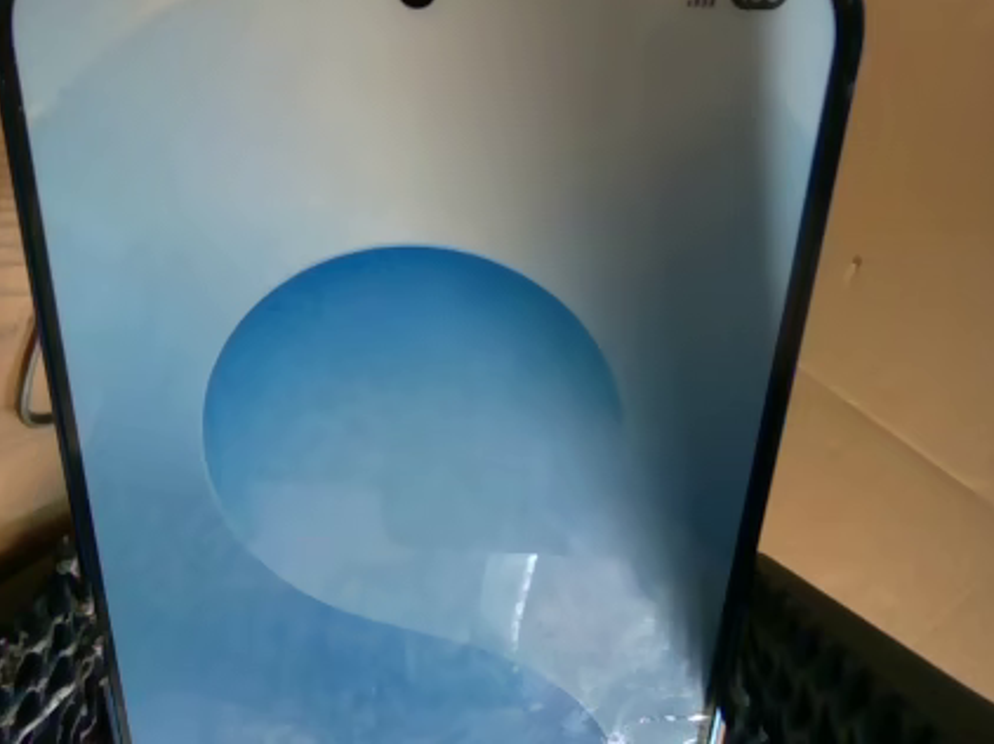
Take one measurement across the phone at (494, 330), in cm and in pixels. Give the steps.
True size ≈ 7.6 cm
Edges: (41, 328), (799, 333)
Apparent size = √((799 − 41)² + (333 − 328)²) = 758 px
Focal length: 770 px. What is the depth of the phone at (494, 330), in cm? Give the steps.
Distance = focal length × true size ÷ apparent size = 770 × 7.6 ÷ 758 = 7.7 cm
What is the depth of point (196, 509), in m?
0.08
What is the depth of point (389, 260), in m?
0.07
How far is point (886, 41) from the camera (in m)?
0.73
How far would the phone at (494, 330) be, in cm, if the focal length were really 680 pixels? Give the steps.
Distance = focal length × true size ÷ apparent size = 680 × 7.6 ÷ 758 = 6.8 cm
